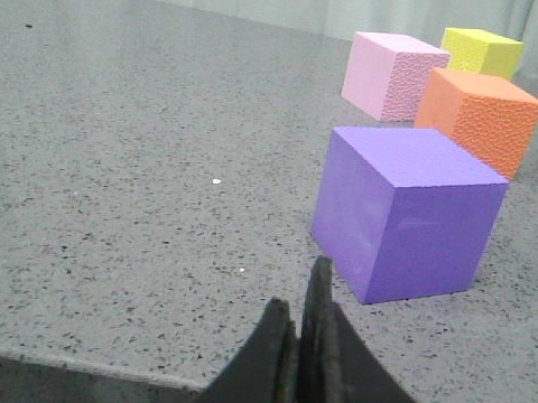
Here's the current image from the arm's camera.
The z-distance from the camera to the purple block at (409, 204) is 221mm.
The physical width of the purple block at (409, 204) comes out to 81mm.
